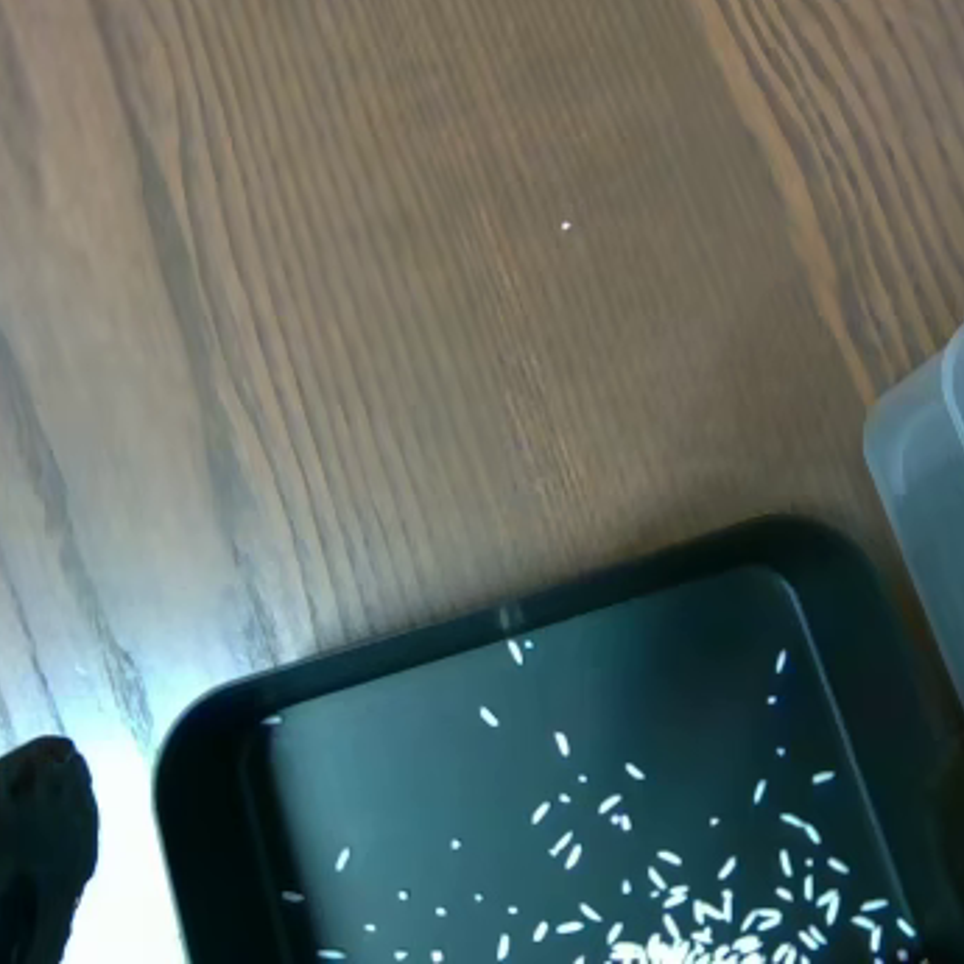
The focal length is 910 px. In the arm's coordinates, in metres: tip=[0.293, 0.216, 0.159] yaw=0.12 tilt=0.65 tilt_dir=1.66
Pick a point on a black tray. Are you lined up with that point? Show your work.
Black tray: pixel (342, 755)
Going straight down, the gripper lands at: (488, 697)
Offset right in the image ~ -0.041 m
Offset up in the image ~ -0.016 m
Image right, in the arm's axes = (cos(yaw), sin(yaw)) = (cos(0.12), sin(0.12)) = (0.993, 0.120)
Image up, in the arm's axes = (-sin(yaw), cos(yaw)) = (-0.120, 0.993)
Move = offset right * image right + offset up * image up = -0.041 * (0.993, 0.120) + (-0.016) * (-0.120, 0.993) = (-0.039, -0.021) m
New position = tip + move = (0.293, 0.216) + (-0.039, -0.021) = (0.254, 0.195) m
Distance to move = sqrt((-0.039)**2 + (-0.021)**2) = 0.044 m
Lined up (within 0.02 m)? 0.044 >= 0.02, so no
